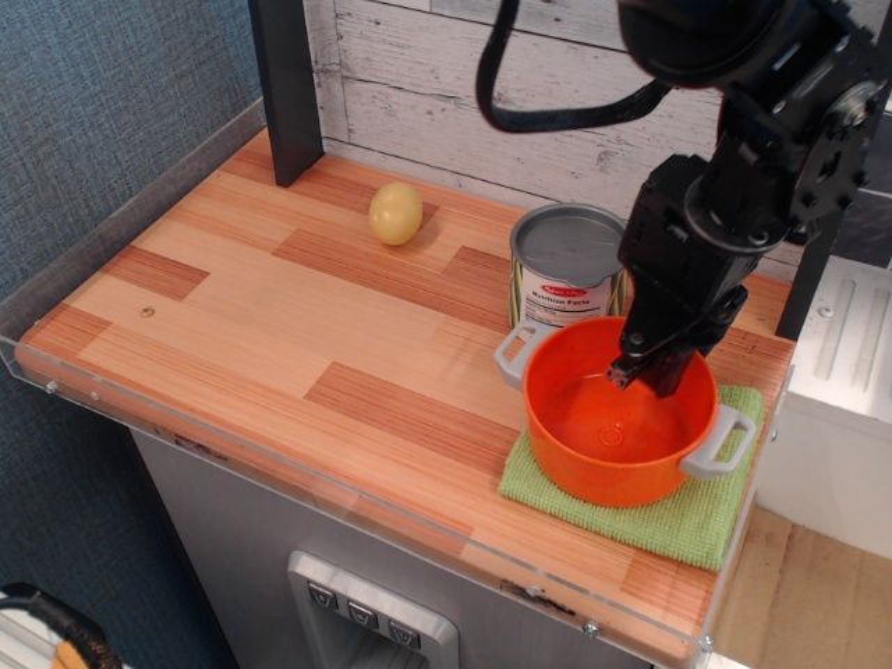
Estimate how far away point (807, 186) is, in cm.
28.7
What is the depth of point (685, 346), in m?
0.360
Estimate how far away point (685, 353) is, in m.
0.359
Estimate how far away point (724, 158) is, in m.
0.307
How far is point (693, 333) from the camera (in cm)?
40.5
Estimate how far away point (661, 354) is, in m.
0.366
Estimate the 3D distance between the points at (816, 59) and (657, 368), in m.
0.163
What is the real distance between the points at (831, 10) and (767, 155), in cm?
6.7
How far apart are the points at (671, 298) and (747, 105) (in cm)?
12.1
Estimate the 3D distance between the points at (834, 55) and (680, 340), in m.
0.146
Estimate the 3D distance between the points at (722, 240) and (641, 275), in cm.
5.1
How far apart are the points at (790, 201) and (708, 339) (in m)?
0.116
